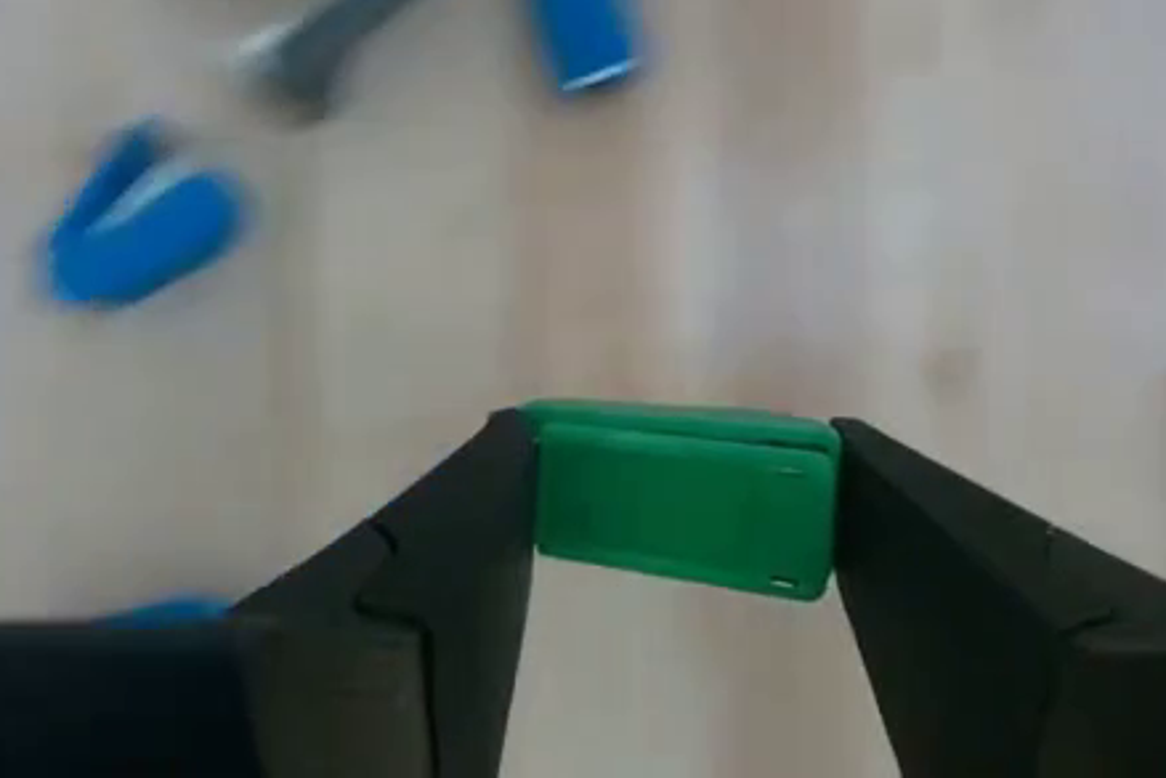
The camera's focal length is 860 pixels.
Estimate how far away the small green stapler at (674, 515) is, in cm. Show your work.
Real size ≈ 1.8 cm
Opposite edges: (667, 578), (686, 409)
Size in pixels = √((686 - 667)² + (578 - 409)²) = 170 px
Distance = focal length · real size / size in pixels = 860 · 1.8 / 170 = 9.1 cm
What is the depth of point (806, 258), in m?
0.20
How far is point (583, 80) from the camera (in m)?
0.18
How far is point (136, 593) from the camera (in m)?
0.18
